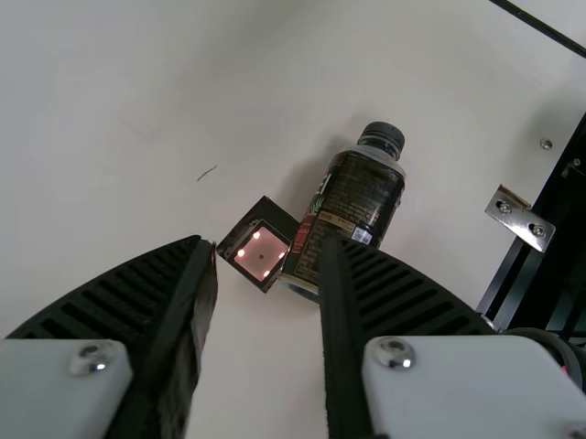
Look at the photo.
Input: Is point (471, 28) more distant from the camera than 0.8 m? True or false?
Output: False.
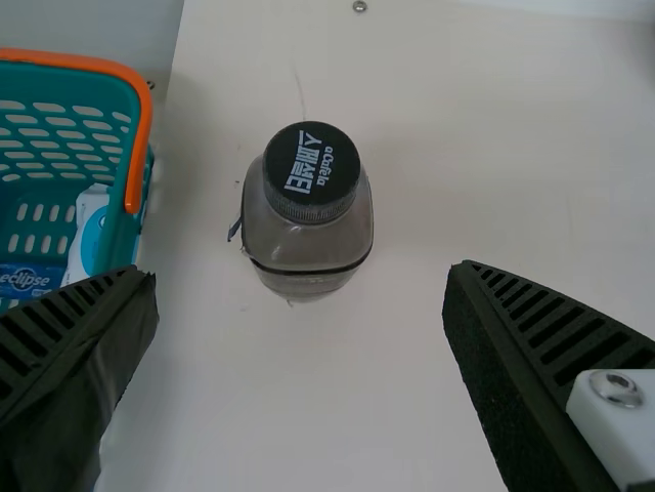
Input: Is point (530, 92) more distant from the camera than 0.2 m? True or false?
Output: True.
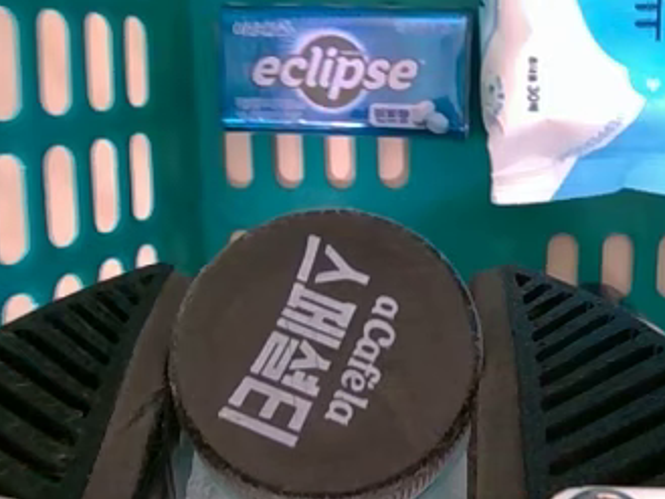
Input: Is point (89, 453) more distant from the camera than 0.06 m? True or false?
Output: True.
